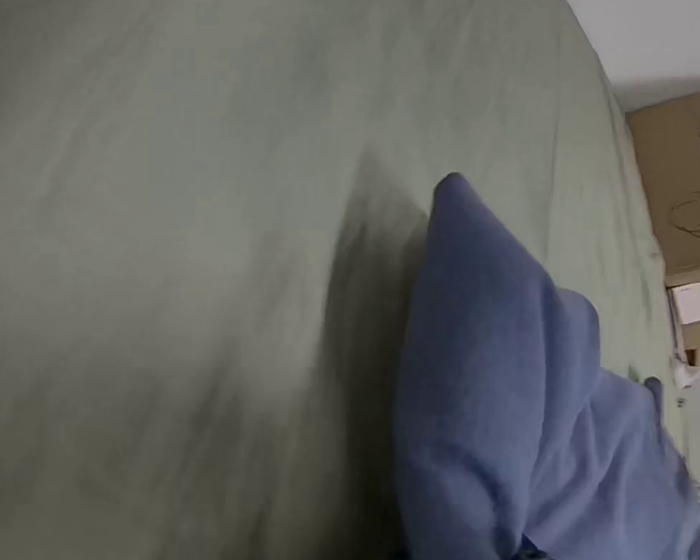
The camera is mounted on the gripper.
depth from camera for the spot at <693, 101>

The spot at <693, 101> sits about 0.818 meters away.

In this image, is the spot at <385, 27> over 0.07 meters away from the camera? True or false?

true

What distance is the spot at <404, 73> from the camera at?

The spot at <404, 73> sits about 0.134 meters away.

How far is the spot at <261, 73> from me, looking through this camera?

Around 0.091 meters.

